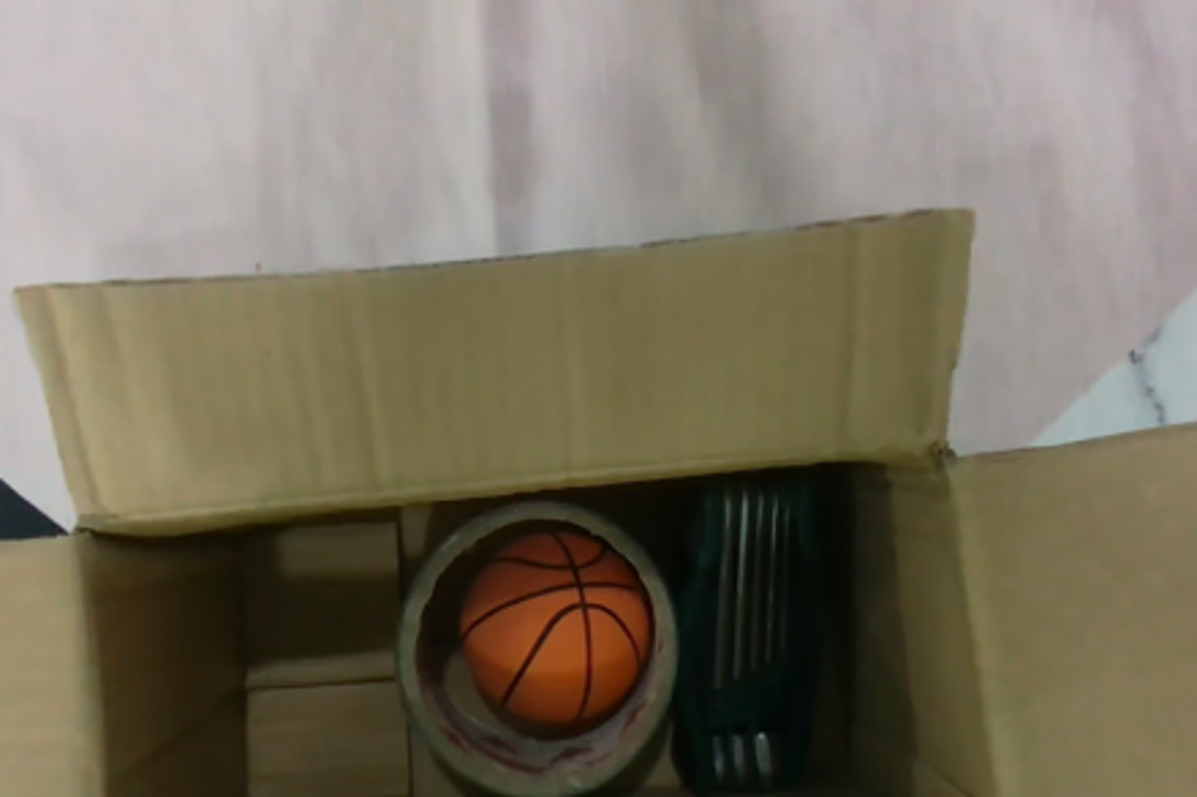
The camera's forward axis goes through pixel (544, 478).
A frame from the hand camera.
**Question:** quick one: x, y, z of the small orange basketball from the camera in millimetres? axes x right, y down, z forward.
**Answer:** [3, 43, 363]

